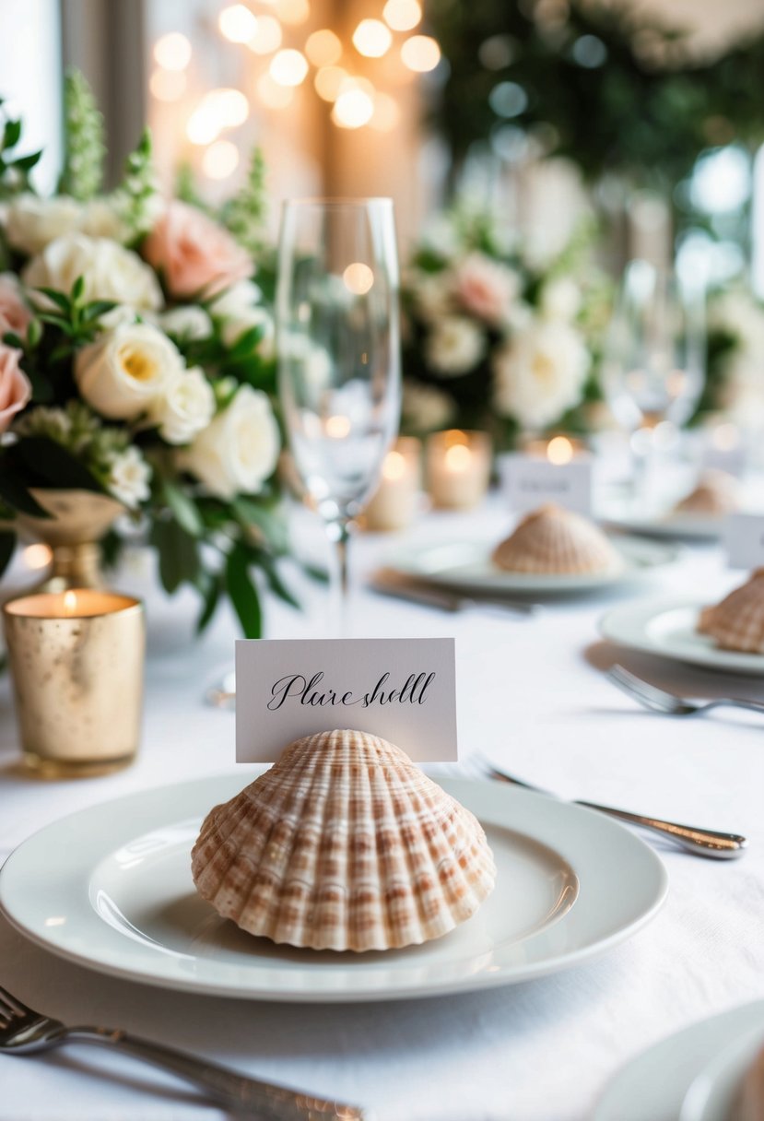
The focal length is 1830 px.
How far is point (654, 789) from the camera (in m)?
0.85
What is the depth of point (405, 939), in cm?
65.0
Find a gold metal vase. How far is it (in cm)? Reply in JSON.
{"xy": [71, 535], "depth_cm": 99.2}
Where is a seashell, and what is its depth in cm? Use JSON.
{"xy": [344, 849], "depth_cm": 65.8}
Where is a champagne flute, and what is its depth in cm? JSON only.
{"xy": [339, 353], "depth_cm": 98.2}
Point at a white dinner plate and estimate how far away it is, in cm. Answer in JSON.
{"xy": [497, 580], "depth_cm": 121.9}
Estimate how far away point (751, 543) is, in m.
1.14
